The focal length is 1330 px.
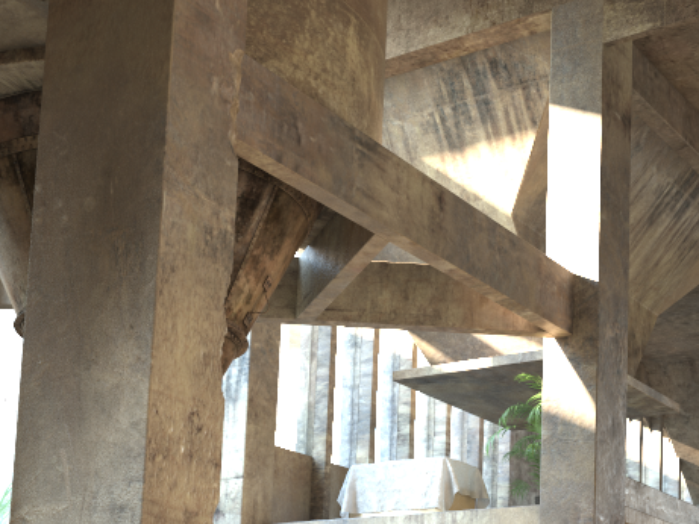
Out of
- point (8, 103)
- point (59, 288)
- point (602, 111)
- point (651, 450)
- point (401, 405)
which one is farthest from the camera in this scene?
point (651, 450)

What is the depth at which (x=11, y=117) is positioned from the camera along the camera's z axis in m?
10.8

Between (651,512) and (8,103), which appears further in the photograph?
(651,512)

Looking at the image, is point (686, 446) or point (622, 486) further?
point (686, 446)

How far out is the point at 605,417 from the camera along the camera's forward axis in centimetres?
1349

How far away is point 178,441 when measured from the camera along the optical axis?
24.4 ft

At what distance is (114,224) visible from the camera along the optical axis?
7.87 metres

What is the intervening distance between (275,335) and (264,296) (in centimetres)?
513

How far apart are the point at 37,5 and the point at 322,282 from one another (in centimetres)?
427

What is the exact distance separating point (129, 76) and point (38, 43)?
234cm

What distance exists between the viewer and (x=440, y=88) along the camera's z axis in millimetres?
16503

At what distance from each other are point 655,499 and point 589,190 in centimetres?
357

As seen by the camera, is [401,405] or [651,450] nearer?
[401,405]

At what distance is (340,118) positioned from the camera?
1089cm

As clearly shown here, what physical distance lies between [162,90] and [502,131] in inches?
347

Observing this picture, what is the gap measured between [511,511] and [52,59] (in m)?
7.46

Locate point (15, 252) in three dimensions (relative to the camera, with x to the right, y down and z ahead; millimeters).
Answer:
(-2702, -68, 11057)

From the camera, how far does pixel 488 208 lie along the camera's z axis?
1668 cm

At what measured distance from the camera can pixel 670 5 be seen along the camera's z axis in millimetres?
14322

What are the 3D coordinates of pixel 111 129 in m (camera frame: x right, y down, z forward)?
(-1.39, -0.75, 8.11)

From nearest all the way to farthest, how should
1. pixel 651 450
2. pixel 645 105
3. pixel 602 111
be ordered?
pixel 602 111 → pixel 645 105 → pixel 651 450

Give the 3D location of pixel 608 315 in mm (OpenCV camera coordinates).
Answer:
(2657, 554, 13870)

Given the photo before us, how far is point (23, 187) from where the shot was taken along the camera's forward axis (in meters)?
10.8
